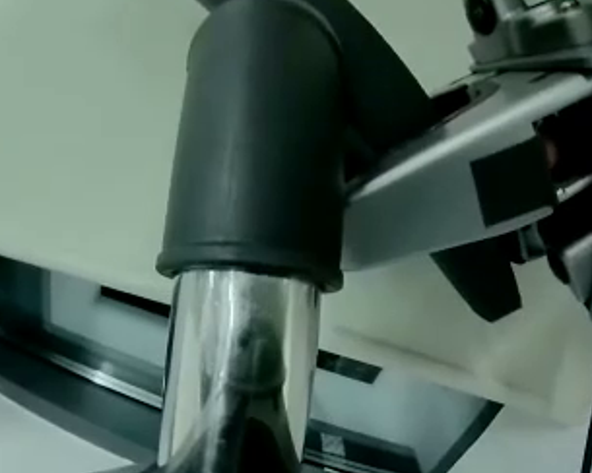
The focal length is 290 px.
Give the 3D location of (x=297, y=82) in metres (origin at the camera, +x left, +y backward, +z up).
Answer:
(-0.002, -0.088, 0.045)

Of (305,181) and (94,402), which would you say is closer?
(305,181)

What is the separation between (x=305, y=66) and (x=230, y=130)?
0.108ft

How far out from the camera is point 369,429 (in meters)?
0.46

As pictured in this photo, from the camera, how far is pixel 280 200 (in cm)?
7.7

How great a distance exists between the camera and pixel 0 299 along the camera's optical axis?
16.75 inches

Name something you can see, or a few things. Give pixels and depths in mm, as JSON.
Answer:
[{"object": "chrome wand", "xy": [241, 363], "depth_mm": 65}, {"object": "grey socket", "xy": [253, 140], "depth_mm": 80}]

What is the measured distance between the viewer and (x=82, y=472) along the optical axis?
23.0cm

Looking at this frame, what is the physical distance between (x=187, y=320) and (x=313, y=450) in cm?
44.5

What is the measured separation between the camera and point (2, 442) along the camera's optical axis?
0.667 feet

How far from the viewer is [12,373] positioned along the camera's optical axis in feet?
0.97

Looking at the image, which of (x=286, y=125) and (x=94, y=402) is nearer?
(x=286, y=125)

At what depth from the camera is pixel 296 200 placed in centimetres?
7.8

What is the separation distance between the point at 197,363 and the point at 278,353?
0.068 feet

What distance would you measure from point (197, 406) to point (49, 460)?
422 millimetres

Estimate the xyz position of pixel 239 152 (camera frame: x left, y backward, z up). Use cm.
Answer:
(1.4, -7.8, 2.2)

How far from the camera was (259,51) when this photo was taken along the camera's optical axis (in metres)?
0.09
